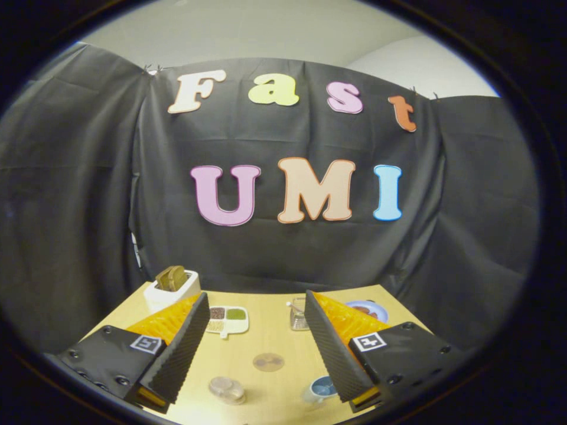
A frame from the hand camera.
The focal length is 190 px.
Are the camera and point column 357, row 216 separated by more than 40 centimeters?

Yes

How much distance lies between point column 236, row 253 and point column 357, row 216, point to point (cm)? Reply in plain English.

They're about 60.3 centimeters apart.

What is the distance between point column 260, row 127 and point column 316, row 313, measured point to point (cm)? Reply in plain English.

About 86.3 centimeters apart.

Estimate depth: point column 306, row 360. Use cm. Reply in plain English.

Around 37.4 centimeters.

closer one? point column 316, row 313 / point column 233, row 196
Reply in plain English.

Point column 316, row 313, I think.

Give the depth of point column 253, row 134 relative to the camera. Use cm. Reply in plain English.

79.2 centimeters, roughly.

